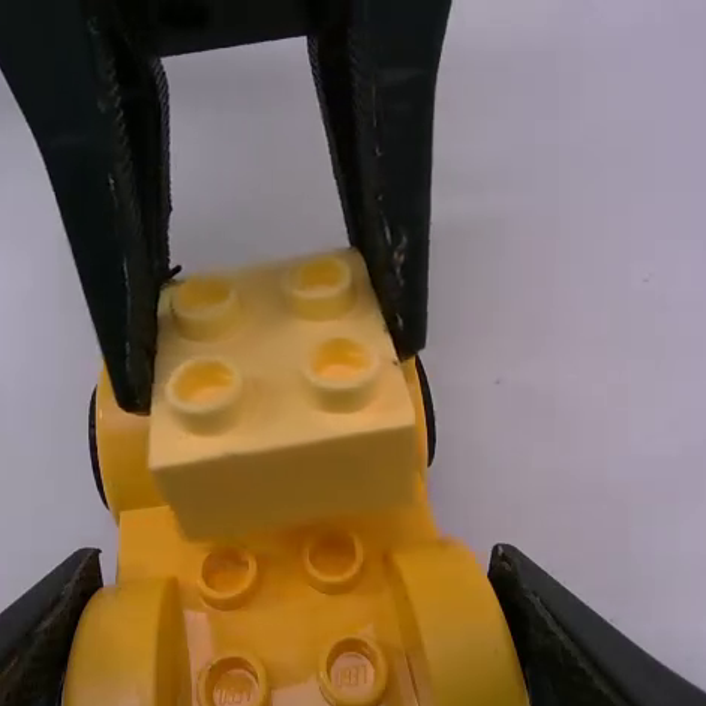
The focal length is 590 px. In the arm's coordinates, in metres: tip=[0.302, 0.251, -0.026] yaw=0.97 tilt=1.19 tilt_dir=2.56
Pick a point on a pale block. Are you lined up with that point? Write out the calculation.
Pale block: at (282, 469)
Going straight down, the gripper lands at: (301, 582)
Gap right in the image ≈ -0.001 m
Gap up in the image ≈ 0.002 m
Image right, in the arm's axes = (cos(yaw), sin(yaw)) = (cos(0.97), sin(0.97)) = (0.565, 0.825)
Image up, in the arm's axes = (-sin(yaw), cos(yaw)) = (-0.825, 0.565)
Move = gap right * image right + gap up * image up = -0.001 * (0.565, 0.825) + 0.002 * (-0.825, 0.565) = (-0.002, 0.000) m
New position = tip + move = (0.302, 0.251) + (-0.002, 0.000) = (0.300, 0.251) m
Length of the move = sqrt((-0.002)^2 + 0.000^2) = 0.002 m
Lined up (within 0.02 m)? 0.002 < 0.02, so yes
